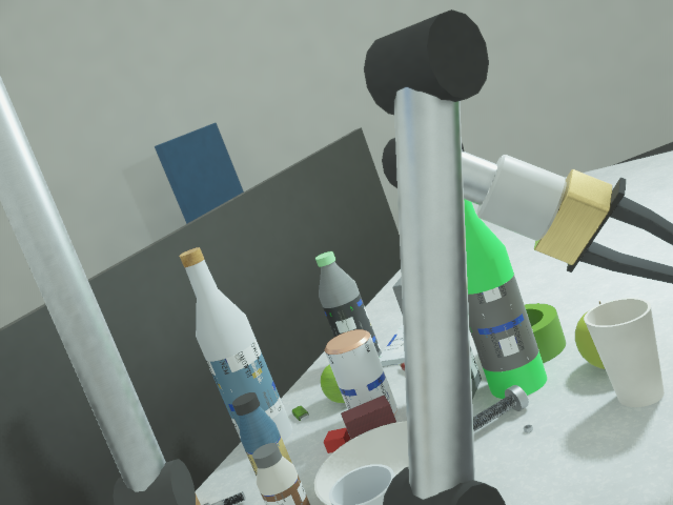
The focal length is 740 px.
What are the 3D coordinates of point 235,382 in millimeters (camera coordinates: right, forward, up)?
(-141, 1035, -181)

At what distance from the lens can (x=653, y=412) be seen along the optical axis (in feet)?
2.663

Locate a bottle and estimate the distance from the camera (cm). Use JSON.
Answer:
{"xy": [231, 346], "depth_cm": 102.5}

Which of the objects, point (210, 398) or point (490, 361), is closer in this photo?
point (490, 361)

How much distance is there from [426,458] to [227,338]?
0.586m

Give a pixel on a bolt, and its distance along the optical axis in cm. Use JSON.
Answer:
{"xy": [510, 402], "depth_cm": 90.6}

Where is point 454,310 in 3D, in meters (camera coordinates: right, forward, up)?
(0.075, 0.474, -0.037)

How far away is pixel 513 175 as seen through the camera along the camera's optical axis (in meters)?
0.705

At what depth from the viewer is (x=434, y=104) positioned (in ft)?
1.551

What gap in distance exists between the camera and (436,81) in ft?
1.505

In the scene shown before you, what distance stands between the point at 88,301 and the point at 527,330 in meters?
0.528

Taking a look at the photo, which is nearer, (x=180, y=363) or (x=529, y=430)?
(x=529, y=430)

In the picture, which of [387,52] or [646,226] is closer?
[387,52]

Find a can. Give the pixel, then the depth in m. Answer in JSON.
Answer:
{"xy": [358, 368], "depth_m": 0.985}

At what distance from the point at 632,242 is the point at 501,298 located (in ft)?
1.727

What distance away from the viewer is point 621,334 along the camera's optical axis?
0.800 m

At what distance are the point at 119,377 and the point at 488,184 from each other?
419 millimetres

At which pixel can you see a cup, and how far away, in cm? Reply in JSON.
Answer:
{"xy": [628, 349], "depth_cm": 80.6}

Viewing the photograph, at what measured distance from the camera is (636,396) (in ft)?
2.712

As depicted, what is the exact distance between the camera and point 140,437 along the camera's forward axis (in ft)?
2.520

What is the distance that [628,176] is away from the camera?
1740 mm
